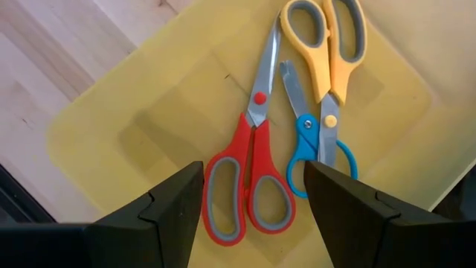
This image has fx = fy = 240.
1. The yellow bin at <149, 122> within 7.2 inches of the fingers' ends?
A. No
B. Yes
B
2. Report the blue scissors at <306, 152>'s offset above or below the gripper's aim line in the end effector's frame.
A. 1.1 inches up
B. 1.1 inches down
B
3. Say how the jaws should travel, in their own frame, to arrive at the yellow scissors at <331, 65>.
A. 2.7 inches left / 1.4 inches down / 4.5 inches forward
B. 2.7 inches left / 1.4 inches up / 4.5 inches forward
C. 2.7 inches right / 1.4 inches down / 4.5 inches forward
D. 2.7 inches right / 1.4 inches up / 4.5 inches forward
D
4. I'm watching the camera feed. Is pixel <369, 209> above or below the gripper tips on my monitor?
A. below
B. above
A
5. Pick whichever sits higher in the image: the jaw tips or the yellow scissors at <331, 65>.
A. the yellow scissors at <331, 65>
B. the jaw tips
A
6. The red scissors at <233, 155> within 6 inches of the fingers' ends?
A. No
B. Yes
B
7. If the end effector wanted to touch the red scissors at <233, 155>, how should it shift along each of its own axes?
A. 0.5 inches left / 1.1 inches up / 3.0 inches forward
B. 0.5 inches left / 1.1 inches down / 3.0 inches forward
B
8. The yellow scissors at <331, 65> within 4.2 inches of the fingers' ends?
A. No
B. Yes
A
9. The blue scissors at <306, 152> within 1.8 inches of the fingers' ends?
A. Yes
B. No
B
